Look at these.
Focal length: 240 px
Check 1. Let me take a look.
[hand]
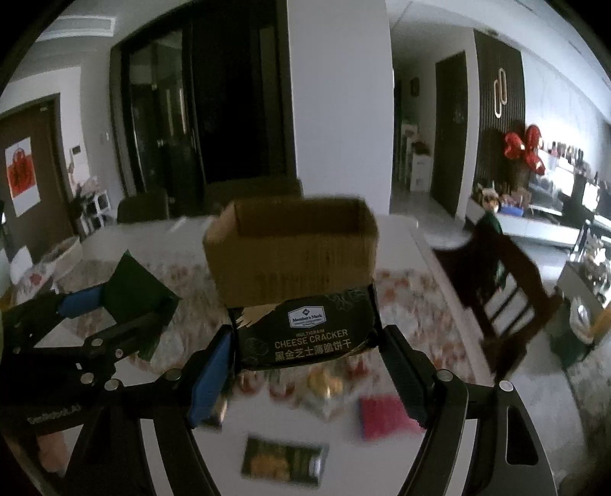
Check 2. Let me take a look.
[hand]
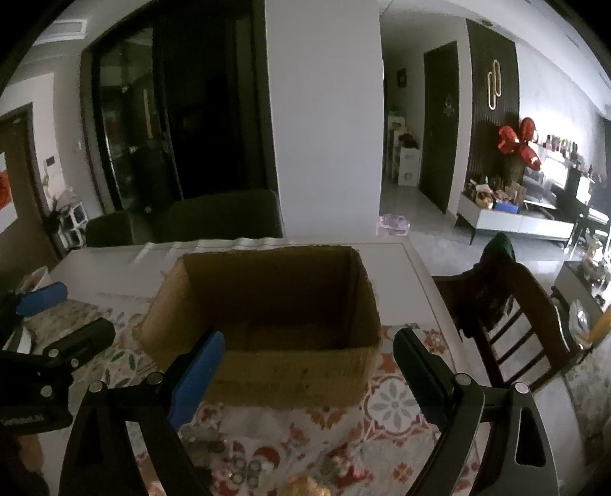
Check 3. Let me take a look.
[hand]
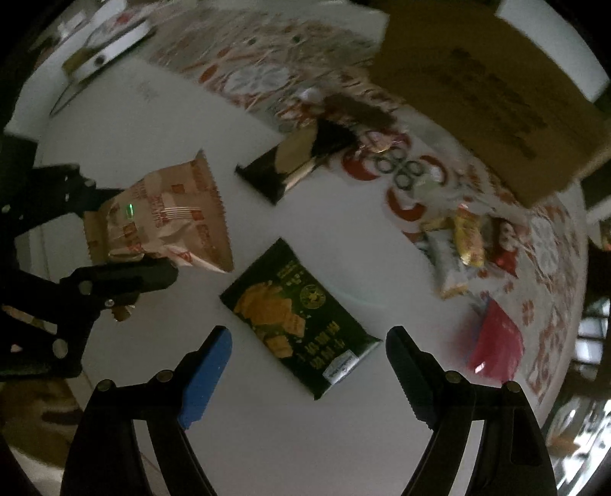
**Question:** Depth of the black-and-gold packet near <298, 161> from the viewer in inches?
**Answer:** About 6 inches

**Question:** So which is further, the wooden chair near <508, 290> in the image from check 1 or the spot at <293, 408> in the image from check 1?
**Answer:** The wooden chair near <508, 290> in the image from check 1

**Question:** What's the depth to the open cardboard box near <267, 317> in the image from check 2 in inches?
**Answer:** About 14 inches

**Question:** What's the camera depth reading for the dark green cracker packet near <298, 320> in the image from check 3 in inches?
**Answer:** About 5 inches

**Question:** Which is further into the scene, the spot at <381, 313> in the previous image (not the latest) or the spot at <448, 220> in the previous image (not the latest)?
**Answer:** The spot at <448, 220> in the previous image (not the latest)

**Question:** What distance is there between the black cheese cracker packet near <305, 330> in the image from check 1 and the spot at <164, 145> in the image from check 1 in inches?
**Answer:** About 79 inches

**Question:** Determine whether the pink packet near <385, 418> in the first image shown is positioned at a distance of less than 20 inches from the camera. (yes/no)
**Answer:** Yes

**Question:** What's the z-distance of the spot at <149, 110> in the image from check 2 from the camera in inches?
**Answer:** About 43 inches

